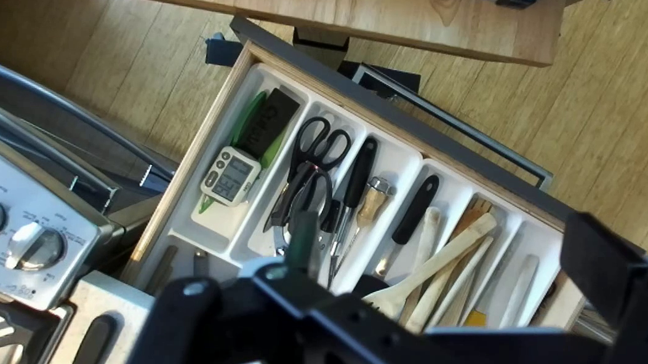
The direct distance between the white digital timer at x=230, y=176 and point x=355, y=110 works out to 20.7 centimetres.
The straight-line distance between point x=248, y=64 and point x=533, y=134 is 114.4 centimetres.
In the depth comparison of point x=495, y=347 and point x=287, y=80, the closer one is point x=495, y=347.
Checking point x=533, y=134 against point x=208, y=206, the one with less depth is point x=208, y=206.
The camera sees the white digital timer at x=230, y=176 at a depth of 67.7 centimetres.
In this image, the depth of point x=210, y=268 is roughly 71.3 centimetres.
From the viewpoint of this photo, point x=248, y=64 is 64.8 centimetres away.
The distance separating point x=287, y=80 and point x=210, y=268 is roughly 31.1 centimetres.
